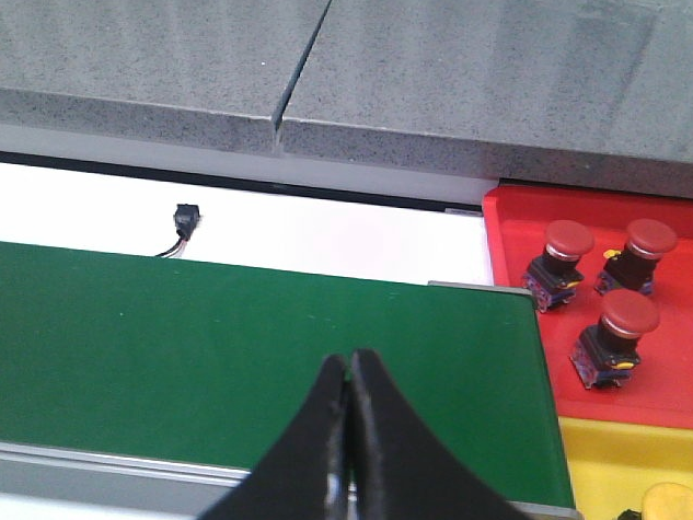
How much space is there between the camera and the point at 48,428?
11.86 inches

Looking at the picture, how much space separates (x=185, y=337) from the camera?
349 millimetres

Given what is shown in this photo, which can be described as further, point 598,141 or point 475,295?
point 598,141

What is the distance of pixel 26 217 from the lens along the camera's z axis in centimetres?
52.6

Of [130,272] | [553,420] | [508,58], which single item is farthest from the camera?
[508,58]

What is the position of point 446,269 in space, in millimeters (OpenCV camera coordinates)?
(93, 9, 505)

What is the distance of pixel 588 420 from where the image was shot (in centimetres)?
36.5

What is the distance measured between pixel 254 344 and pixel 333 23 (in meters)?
0.473

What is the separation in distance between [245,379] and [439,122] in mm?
310

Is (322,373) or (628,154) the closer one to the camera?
(322,373)

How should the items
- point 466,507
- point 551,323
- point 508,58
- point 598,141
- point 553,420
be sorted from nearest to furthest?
point 466,507, point 553,420, point 551,323, point 598,141, point 508,58

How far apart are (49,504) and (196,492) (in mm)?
107

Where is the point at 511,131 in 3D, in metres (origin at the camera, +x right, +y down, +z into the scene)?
(0.155, -0.120, 0.504)

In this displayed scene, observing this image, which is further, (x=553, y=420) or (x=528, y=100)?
(x=528, y=100)

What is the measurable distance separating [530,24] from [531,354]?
1.705ft

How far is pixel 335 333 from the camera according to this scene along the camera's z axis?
1.173 feet

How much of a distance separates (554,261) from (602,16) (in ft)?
1.593

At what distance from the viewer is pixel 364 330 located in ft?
1.184

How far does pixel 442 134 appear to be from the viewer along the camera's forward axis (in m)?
0.495

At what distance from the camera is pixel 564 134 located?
0.506 metres

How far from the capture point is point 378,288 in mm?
387

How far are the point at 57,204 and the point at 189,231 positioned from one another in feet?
0.475

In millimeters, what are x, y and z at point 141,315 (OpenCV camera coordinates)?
(-136, 37, 359)
